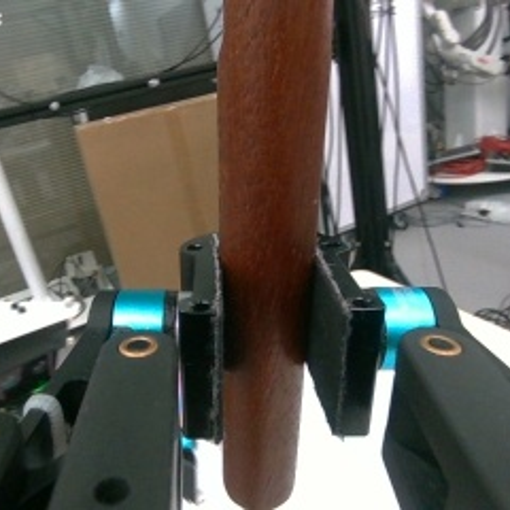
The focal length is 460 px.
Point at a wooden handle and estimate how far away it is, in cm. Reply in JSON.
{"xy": [273, 62], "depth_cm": 7.7}
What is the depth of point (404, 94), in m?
2.31
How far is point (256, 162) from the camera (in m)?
0.08
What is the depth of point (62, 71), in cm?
229.8
